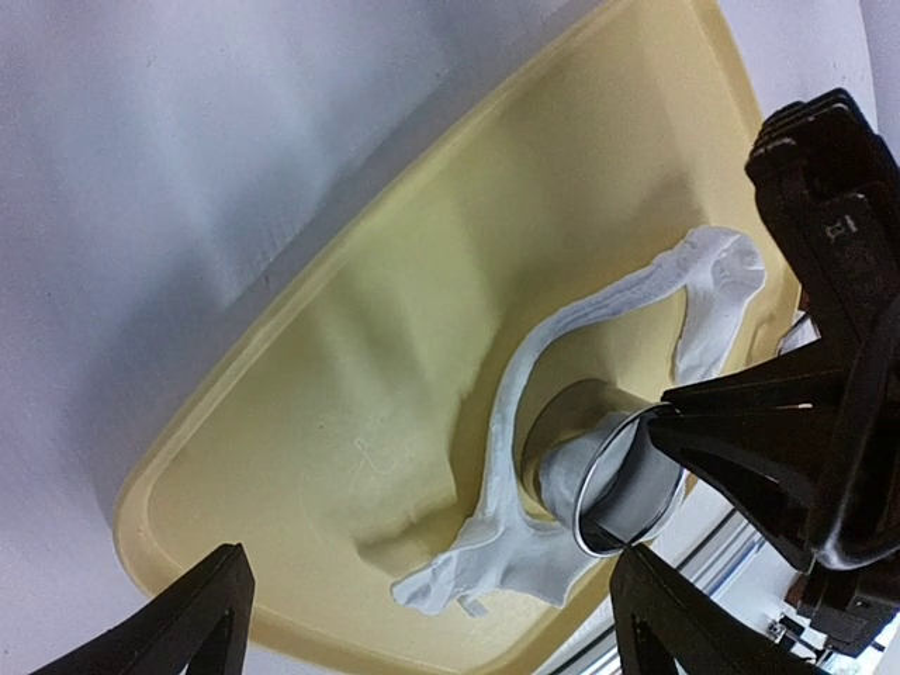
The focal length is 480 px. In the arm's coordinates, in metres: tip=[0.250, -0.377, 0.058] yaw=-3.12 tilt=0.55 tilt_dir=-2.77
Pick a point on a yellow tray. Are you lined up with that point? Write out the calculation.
Yellow tray: pixel (326, 450)
Where the gripper would land: (349, 459)
Offset right in the image ≈ -0.007 m
Offset up in the image ≈ 0.004 m
Image right, in the arm's axes = (cos(yaw), sin(yaw)) = (cos(-3.12), sin(-3.12)) = (-1.000, -0.022)
Image up, in the arm's axes = (-sin(yaw), cos(yaw)) = (0.022, -1.000)
Move = offset right × image right + offset up × image up = -0.007 × (-1.000, -0.022) + 0.004 × (0.022, -1.000) = (0.007, -0.004) m
Goal = tip + move = (0.250, -0.377) + (0.007, -0.004) = (0.257, -0.381) m
Length of the move = √(0.007² + (-0.004)²) = 0.008 m
Lined up (within 0.02 m)? 0.008 < 0.02, so yes
